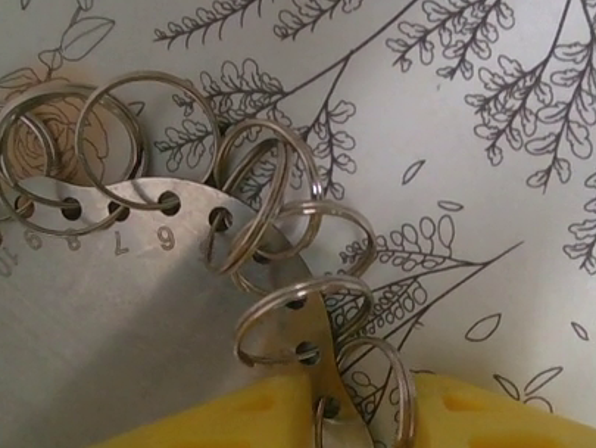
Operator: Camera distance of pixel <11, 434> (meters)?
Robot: ~0.122 m
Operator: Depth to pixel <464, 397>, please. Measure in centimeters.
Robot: ~8.1 cm
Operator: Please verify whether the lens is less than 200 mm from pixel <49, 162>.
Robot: yep
